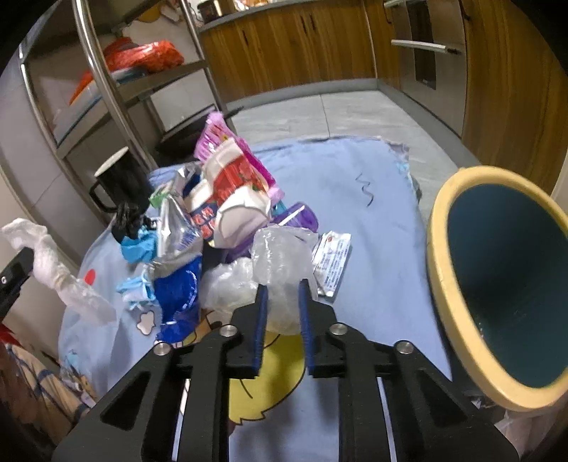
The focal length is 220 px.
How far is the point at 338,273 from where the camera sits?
167 millimetres

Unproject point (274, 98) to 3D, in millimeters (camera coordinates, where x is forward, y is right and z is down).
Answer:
(1391, -75, -1005)

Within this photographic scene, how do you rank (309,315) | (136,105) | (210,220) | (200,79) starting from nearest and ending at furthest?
(309,315) < (210,220) < (136,105) < (200,79)

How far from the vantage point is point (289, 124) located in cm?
103.4

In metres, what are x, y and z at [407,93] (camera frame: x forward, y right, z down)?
(0.797, 0.616, -0.712)

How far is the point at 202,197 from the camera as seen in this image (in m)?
0.193

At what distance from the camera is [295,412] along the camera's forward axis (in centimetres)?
10.8

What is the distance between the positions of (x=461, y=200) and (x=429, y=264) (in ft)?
0.329

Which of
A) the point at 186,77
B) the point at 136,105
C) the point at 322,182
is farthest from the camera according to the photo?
the point at 186,77

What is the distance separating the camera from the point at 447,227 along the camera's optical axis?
0.462 ft

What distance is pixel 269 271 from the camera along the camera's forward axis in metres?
0.125

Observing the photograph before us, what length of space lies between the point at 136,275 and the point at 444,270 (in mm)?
324

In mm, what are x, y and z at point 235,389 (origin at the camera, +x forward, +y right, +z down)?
(127, -36, 112)

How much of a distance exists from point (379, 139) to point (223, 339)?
0.340 meters

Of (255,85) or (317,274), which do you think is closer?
(317,274)

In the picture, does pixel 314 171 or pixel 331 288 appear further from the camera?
pixel 314 171

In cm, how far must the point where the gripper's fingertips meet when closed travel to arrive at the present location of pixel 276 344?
4.7

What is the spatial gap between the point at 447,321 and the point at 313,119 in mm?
1137

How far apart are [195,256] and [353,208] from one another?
0.499 ft

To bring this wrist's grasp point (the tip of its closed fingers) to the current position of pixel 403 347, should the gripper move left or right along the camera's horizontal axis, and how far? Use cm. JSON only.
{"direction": "right", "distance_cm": 4.3}

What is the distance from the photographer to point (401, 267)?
15.4 cm

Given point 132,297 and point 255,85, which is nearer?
point 132,297

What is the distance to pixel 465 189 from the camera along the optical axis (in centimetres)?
16.5

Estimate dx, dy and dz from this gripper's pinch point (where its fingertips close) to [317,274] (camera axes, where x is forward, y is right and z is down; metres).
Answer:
(0.039, 0.025, -0.006)

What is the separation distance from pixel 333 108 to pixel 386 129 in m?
0.422

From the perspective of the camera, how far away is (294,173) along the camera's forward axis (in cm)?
27.8

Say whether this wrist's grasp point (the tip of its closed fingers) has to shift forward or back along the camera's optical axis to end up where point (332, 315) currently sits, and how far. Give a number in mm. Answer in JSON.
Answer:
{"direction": "back", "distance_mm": 38}
